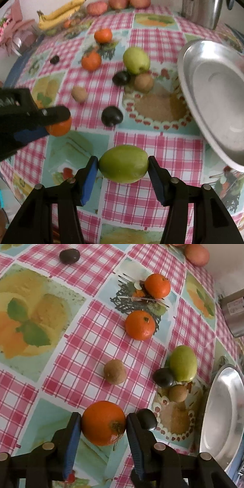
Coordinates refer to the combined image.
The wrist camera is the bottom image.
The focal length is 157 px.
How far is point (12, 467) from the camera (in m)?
0.059
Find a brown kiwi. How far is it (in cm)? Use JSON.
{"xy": [115, 371], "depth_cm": 15.6}
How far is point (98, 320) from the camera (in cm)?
17.7
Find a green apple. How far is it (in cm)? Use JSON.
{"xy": [183, 363], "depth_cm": 18.0}
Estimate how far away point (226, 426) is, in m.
0.268
